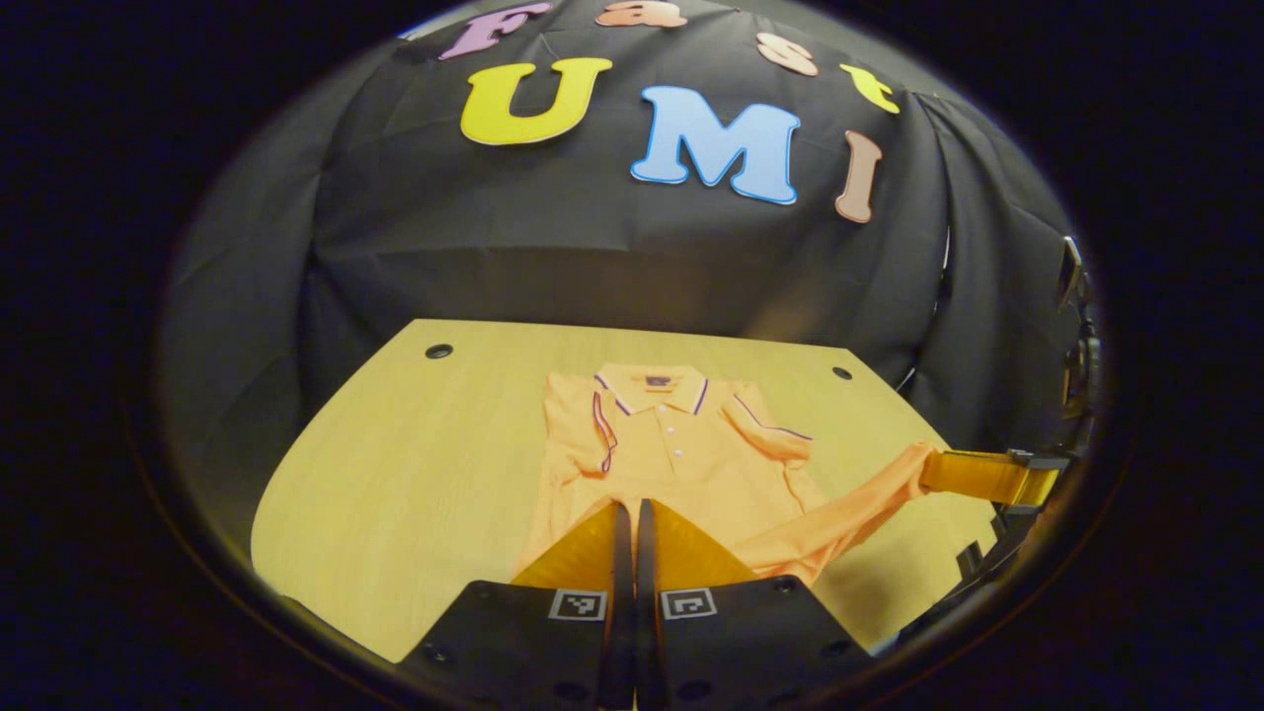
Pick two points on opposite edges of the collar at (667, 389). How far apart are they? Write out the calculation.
Actual size ≈ 16.2 cm
Edge pixels: (605, 388), (705, 391)
Size in pixels = √((705 − 605)² + (391 − 388)²) = 100 px
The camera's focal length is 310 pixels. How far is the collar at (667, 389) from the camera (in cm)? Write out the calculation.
Distance from the camera = focal length × actual size / size in pixels = 310 × 16.2 / 100 = 50.2 cm
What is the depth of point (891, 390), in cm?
59.9
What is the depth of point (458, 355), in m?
0.55
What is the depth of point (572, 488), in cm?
32.0
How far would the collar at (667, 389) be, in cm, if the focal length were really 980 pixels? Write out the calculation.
Distance from the camera = focal length × actual size / size in pixels = 980 × 16.2 / 100 = 158.8 cm
